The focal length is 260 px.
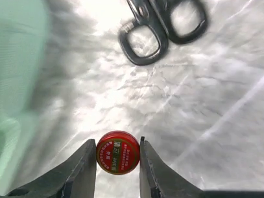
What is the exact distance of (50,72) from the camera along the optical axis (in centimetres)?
19.4

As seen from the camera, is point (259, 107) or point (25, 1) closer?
point (25, 1)

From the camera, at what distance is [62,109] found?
0.651 feet

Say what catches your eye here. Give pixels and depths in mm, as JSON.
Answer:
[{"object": "small round red tin", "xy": [118, 153], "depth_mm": 137}]

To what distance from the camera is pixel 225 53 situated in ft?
0.60

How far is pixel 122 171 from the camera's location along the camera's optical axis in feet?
0.46

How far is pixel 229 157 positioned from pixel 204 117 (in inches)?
1.50

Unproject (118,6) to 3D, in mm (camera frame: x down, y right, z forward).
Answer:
(-64, -10, 182)

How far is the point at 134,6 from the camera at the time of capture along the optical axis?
0.18 metres

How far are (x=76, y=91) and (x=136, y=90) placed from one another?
46mm

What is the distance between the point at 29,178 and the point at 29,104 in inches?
2.58

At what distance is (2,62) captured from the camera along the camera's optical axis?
0.13m

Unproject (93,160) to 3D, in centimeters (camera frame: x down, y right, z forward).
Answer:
(3.1, -1.9, 12.5)

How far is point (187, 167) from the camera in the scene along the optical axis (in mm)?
200

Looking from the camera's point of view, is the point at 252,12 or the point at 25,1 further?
the point at 252,12

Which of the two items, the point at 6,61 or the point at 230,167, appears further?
the point at 230,167

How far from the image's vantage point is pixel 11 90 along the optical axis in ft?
0.49

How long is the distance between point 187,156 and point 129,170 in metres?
0.07
